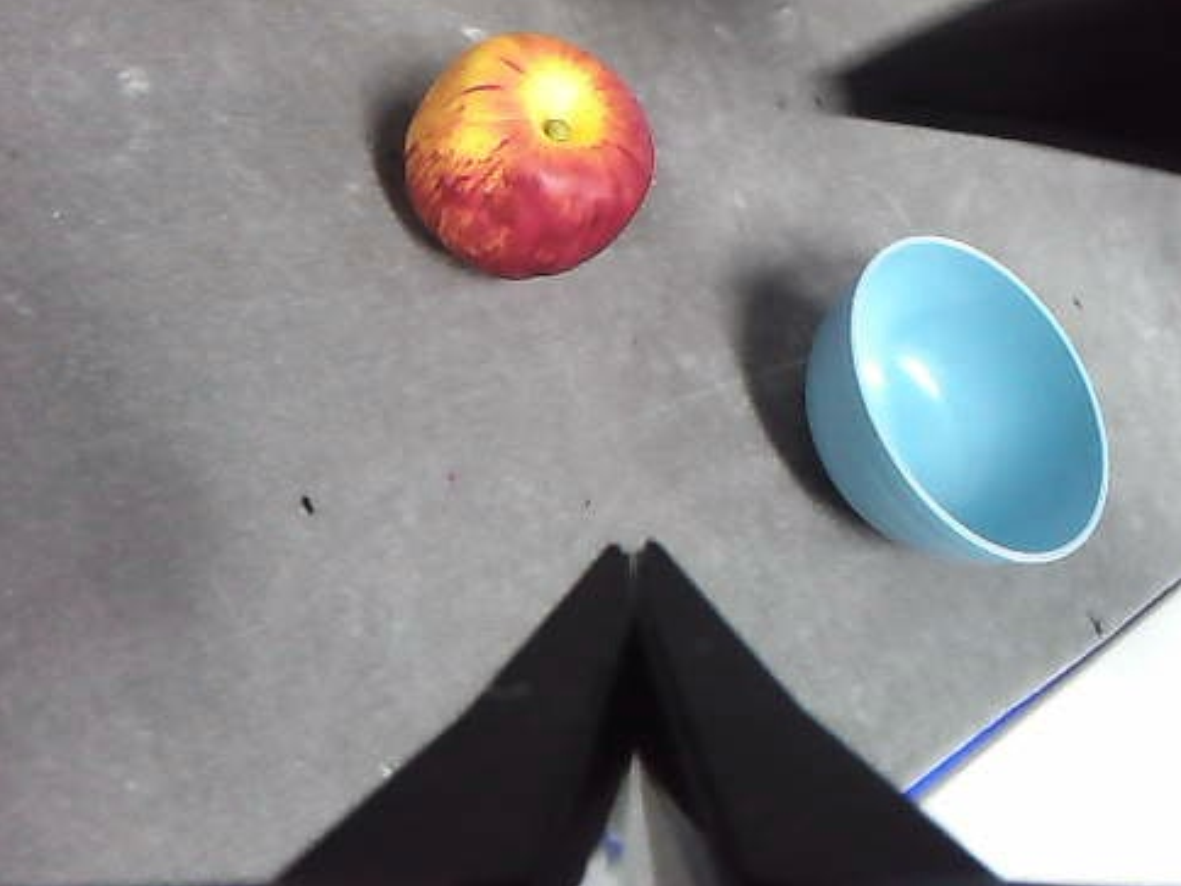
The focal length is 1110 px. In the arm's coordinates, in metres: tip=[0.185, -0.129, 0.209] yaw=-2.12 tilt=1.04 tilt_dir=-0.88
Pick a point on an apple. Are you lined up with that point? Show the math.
Apple: at (528, 140)
Spot straight below the gripper: (252, 839)
Offset right in the picture ≈ 0.029 m
Offset up in the picture ≈ 0.177 m
Picture right, in the arm's axes = (cos(yaw), sin(yaw)) = (cos(-2.12), sin(-2.12)) = (-0.522, -0.853)
Picture up, in the arm's axes = (-sin(yaw), cos(yaw)) = (0.853, -0.522)
Move = offset right * picture right + offset up * picture up = 0.029 * (-0.522, -0.853) + 0.177 * (0.853, -0.522) = (0.136, -0.117) m
Target = tip + move = (0.185, -0.129) + (0.136, -0.117) = (0.321, -0.246) m
Length of the move = sqrt(0.136^2 + (-0.117)^2) = 0.179 m
Lined up (within 0.02 m)? 0.179 >= 0.02, so no
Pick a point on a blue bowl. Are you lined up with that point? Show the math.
Blue bowl: at (955, 425)
Spot straight below the gripper: (252, 839)
Offset right in the picture ≈ 0.248 m
Offset up in the picture ≈ 0.169 m
Picture right, in the arm's axes = (cos(yaw), sin(yaw)) = (cos(-2.12), sin(-2.12)) = (-0.522, -0.853)
Picture up, in the arm's axes = (-sin(yaw), cos(yaw)) = (0.853, -0.522)
Move = offset right * picture right + offset up * picture up = 0.248 * (-0.522, -0.853) + 0.169 * (0.853, -0.522) = (0.015, -0.300) m
Target = tip + move = (0.185, -0.129) + (0.015, -0.300) = (0.200, -0.429) m
Length of the move = sqrt(0.015^2 + (-0.300)^2) = 0.300 m
Lined up (within 0.02 m)? 0.300 >= 0.02, so no
